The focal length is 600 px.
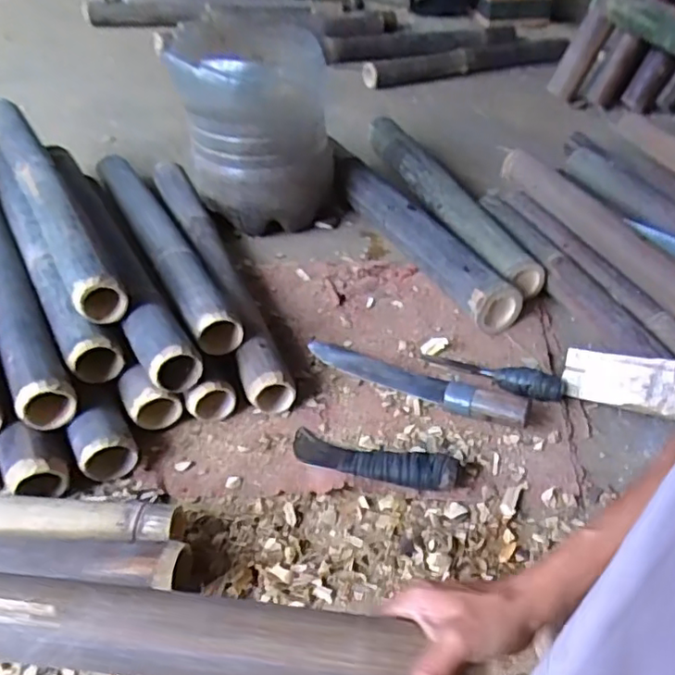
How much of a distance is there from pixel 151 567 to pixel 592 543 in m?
0.39

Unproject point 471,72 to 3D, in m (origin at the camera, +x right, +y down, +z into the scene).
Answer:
(0.344, -0.648, 1.538)

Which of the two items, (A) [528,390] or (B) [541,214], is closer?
(A) [528,390]

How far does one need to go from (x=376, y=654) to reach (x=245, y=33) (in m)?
1.07

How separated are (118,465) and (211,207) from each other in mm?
521

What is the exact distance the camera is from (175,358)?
0.70 metres

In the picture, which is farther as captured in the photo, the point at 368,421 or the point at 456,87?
the point at 456,87

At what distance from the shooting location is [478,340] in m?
0.84

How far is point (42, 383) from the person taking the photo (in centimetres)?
67.4

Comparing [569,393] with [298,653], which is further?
[569,393]

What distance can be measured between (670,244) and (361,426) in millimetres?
537

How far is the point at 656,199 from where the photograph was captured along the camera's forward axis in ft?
3.17

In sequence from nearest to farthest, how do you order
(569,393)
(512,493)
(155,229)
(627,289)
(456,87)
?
1. (512,493)
2. (569,393)
3. (627,289)
4. (155,229)
5. (456,87)

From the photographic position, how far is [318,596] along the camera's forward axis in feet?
1.92

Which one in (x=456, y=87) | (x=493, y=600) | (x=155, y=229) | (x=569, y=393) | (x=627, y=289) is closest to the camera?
(x=493, y=600)

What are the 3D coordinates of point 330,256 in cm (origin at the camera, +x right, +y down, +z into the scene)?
(-0.4, -13.0, 103.3)

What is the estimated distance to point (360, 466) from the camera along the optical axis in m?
0.68

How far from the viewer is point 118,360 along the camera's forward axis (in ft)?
2.42

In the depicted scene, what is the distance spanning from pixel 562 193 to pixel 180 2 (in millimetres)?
1425

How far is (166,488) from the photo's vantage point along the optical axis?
27.21 inches

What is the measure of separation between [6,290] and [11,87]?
0.94m

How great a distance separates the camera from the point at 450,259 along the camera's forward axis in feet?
2.91

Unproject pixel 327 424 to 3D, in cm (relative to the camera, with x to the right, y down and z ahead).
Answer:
(-0.8, 11.1, 74.9)
